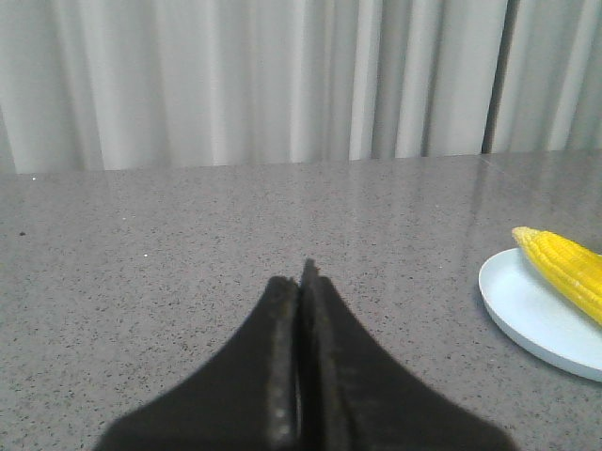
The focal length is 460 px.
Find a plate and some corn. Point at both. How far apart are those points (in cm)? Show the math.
Plate: at (523, 304), depth ≈ 42.9 cm
Corn: at (569, 265), depth ≈ 42.1 cm
Offset in the image plane ≈ 5.3 cm
Depth offset = 42.9 - 42.1 = 0.8 cm
Total distance = √(offset in the image plane² + depth offset²) = √(5.3² + 0.8²) = 5.4 cm
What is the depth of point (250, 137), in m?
0.782
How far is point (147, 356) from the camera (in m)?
0.371
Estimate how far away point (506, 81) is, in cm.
79.8
